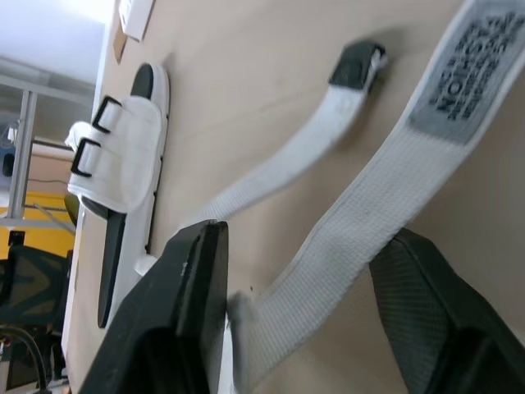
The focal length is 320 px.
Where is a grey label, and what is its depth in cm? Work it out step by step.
Position in the image: (474, 61)
Opposite edges: (443, 51), (500, 83)
Apparent span = √((500 − 443)² + (83 − 51)²) = 65 px
Physical span ≈ 1.7 cm
Distance from the camera = focal length × physical span ÷ apparent span = 320 × 1.7 ÷ 65 = 8.4 cm
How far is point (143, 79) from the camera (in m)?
0.30
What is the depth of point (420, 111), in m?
0.09
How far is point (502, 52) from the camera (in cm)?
7.3
